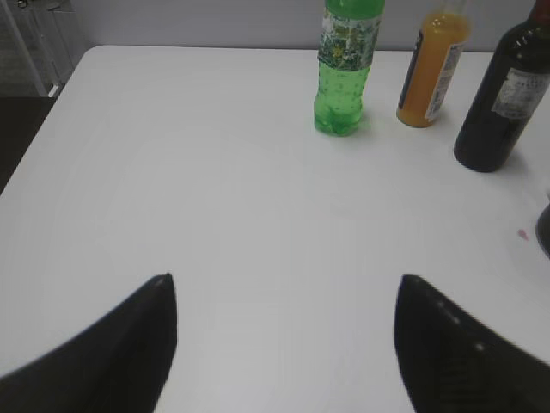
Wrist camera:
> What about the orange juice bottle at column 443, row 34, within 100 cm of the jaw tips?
yes
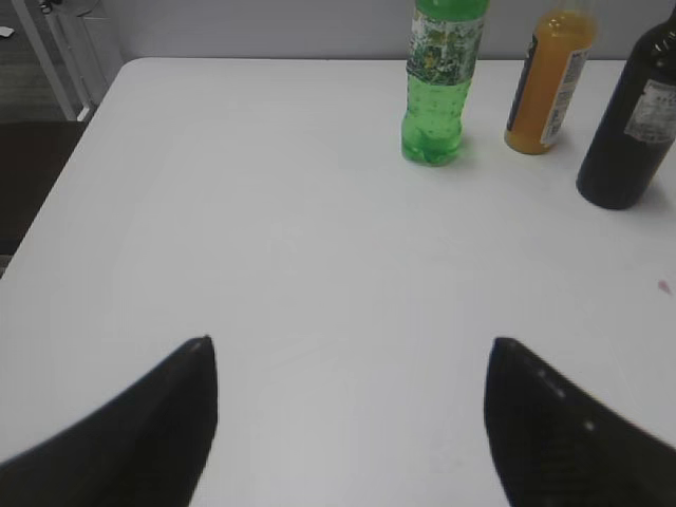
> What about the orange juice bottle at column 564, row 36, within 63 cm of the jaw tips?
yes
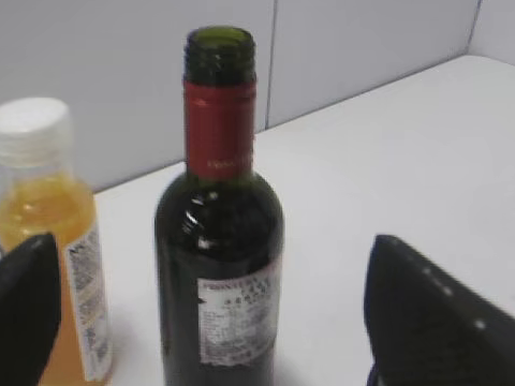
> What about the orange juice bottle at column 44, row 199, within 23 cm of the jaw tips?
yes
